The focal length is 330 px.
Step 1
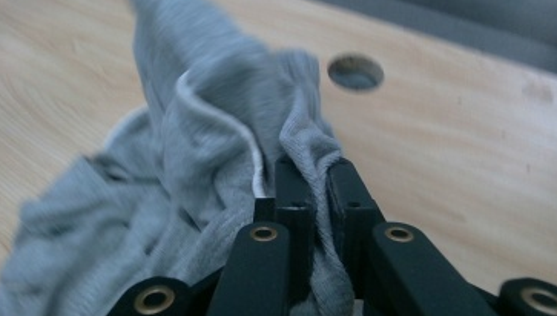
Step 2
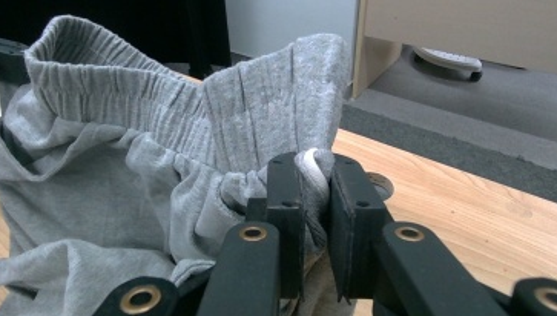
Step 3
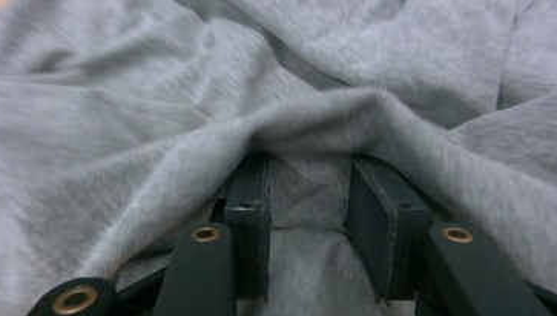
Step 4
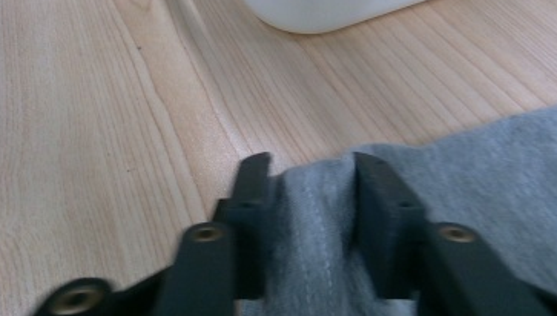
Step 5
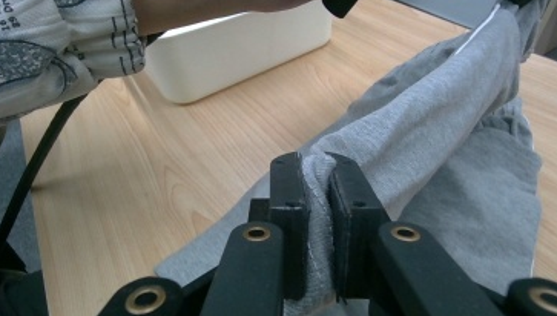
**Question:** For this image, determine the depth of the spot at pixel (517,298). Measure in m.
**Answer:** 0.054 m

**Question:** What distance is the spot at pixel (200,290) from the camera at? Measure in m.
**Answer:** 0.066 m

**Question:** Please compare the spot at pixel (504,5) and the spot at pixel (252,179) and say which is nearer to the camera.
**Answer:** the spot at pixel (504,5)

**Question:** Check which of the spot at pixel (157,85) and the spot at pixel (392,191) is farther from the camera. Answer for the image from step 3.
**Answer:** the spot at pixel (157,85)

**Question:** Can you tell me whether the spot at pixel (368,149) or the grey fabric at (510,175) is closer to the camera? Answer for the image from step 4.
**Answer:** the grey fabric at (510,175)

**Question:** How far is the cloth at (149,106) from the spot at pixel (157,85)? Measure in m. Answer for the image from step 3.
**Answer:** 0.018 m

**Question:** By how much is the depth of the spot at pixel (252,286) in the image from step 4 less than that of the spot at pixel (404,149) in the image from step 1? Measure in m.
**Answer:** 0.170 m

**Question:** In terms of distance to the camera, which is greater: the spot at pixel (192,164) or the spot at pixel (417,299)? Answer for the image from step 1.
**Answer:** the spot at pixel (192,164)

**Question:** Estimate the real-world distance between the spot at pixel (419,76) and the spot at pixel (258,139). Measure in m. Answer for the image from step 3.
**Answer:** 0.080 m

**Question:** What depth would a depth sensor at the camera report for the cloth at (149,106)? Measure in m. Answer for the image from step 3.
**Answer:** 0.156 m

